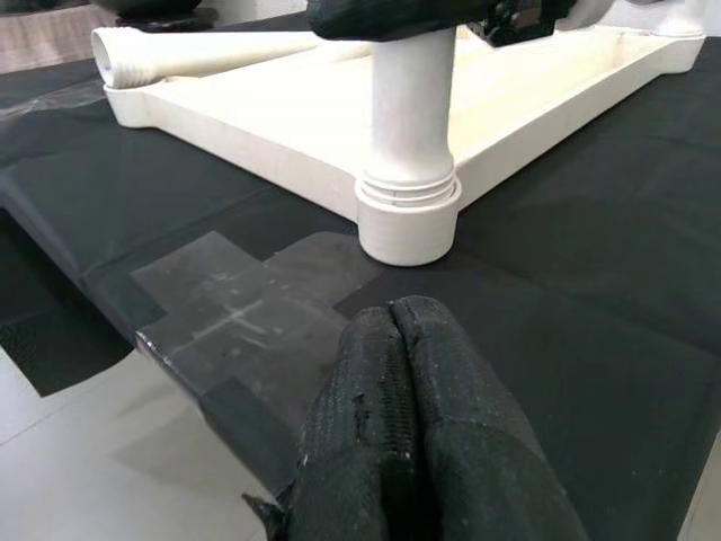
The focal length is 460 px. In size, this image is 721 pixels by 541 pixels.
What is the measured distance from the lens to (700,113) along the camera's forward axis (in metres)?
0.347

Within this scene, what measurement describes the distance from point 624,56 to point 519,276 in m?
0.353

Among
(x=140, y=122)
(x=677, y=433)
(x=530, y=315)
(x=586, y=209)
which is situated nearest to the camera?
(x=677, y=433)

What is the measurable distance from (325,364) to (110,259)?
133 millimetres

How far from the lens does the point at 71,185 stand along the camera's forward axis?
0.984 ft

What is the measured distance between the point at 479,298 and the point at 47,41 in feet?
4.371

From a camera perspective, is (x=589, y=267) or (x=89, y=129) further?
(x=89, y=129)

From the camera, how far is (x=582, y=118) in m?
0.313

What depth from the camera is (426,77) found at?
0.161m

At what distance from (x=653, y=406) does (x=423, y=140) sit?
123 mm

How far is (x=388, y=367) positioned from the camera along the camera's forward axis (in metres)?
0.070

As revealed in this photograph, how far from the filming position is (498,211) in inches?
9.62

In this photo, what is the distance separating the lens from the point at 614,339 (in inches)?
6.81

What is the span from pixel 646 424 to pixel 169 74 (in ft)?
1.345

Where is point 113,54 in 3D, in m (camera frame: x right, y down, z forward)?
(-0.194, -0.167, 0.350)

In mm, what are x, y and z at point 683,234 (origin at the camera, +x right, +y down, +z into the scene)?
(157, -18, 224)

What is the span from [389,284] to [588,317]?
0.272 feet

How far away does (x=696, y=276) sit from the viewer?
199 mm

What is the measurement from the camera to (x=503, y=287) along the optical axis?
0.203 meters

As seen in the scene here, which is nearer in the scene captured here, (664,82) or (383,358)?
(383,358)

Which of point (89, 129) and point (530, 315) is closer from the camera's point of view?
point (530, 315)

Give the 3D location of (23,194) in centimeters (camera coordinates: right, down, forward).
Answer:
(-22.0, -5.0, 29.2)

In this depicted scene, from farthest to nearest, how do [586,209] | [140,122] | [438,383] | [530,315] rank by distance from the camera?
[140,122], [586,209], [530,315], [438,383]
